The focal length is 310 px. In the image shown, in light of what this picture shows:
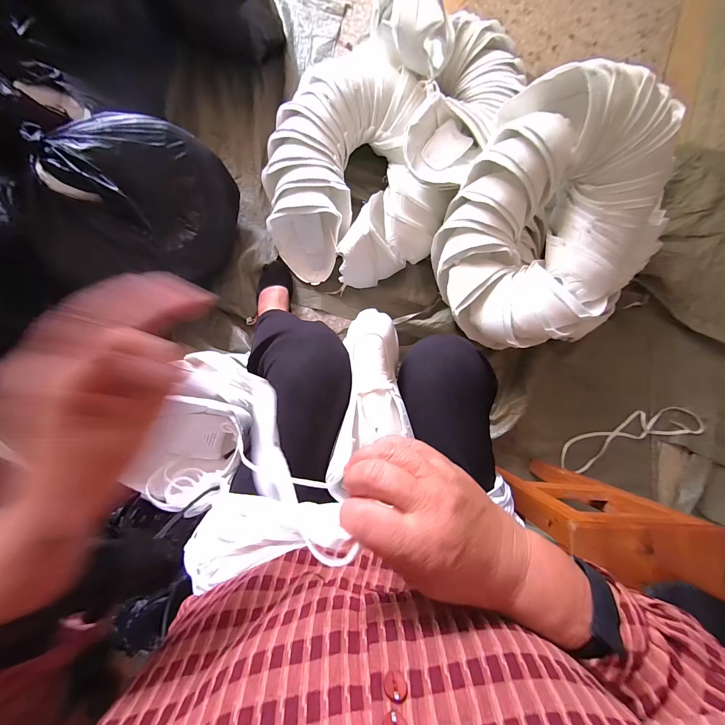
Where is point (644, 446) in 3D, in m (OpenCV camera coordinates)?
(0.814, 0.243, 0.899)

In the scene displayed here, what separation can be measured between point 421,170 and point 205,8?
0.67 m

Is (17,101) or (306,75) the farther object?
(306,75)

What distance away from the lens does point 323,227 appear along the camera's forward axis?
796mm

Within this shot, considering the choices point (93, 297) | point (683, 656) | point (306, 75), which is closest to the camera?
point (93, 297)

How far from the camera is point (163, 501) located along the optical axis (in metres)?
0.47

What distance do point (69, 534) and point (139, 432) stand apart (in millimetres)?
78

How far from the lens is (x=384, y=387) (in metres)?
0.37

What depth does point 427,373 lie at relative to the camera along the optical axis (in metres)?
0.39

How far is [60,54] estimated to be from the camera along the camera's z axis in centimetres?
67.9

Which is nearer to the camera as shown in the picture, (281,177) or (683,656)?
(683,656)

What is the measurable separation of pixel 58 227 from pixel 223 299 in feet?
1.05

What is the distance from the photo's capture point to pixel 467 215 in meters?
0.69

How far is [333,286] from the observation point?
848 millimetres

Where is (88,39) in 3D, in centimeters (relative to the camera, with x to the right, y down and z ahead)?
(-60.9, -72.0, 69.3)

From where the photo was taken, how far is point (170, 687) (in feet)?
0.65

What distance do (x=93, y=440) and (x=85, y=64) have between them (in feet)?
3.37

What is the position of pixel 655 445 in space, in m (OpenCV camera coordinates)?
(0.844, 0.239, 0.897)

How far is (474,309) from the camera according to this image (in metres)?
0.72

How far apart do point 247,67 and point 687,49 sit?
136.1cm

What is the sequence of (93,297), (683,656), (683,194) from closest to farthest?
(93,297), (683,656), (683,194)

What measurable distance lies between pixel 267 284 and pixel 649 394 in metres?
1.13

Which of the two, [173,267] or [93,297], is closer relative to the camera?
[93,297]
